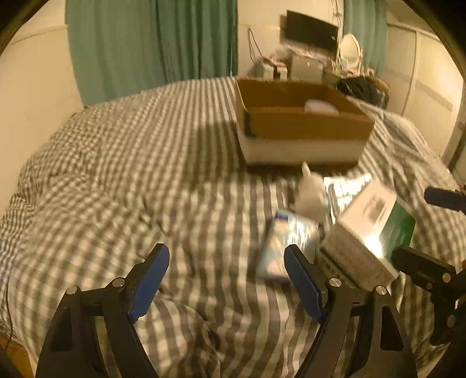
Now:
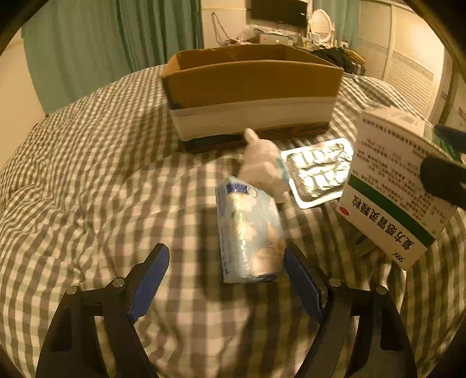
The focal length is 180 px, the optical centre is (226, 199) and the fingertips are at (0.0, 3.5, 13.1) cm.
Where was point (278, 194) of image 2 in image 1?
[321, 217]
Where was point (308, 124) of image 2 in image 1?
[343, 161]
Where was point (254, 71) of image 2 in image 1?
[313, 121]
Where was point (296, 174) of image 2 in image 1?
[334, 200]
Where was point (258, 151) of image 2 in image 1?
[313, 184]
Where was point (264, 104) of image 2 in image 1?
[315, 144]
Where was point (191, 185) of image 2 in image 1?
[259, 202]
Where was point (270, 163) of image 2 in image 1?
[321, 194]
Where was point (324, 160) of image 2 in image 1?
[355, 193]
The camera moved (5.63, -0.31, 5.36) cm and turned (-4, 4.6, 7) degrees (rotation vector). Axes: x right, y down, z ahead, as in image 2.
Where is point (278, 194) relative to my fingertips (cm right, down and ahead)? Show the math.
Match in image 1: (321, 217)
Lens distortion: too large to triangulate
Estimated depth ≈ 15.3 cm
Right of the camera ≈ 4.6 cm
Down from the camera ≈ -0.5 cm
From the fingertips = (right, down, depth) - fingertips = (4.6, -0.5, 15.3) - (0.0, 3.5, 13.1) = (4.6, -4.0, 2.2) cm
Is that point where the fingertips would close? no
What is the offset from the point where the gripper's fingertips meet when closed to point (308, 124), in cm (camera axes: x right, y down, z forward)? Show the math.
Match in image 1: (343, 161)
Lens distortion: too large to triangulate
Estimated depth ≈ 21.2 cm
Right of the camera ≈ 11.2 cm
Down from the camera ≈ -10.2 cm
From the fingertips = (right, down, depth) - fingertips = (11.2, -10.2, 21.2) - (0.0, 3.5, 13.1) = (11.2, -13.7, 8.1) cm
Is that point where the fingertips would close? no
